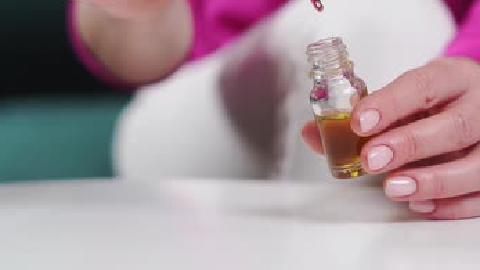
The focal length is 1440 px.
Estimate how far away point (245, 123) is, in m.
0.747
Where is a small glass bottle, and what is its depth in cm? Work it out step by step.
Location: (336, 105)
Edges: (327, 39), (346, 177)
Span in pixels = √((346 - 327)² + (177 - 39)²) = 139 px
Physical span ≈ 5.8 cm
Depth = focal length · physical span / span in pixels = 1440 · 5.8 / 139 = 60.1 cm
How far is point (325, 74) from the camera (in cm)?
59.2
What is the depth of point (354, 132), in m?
0.586
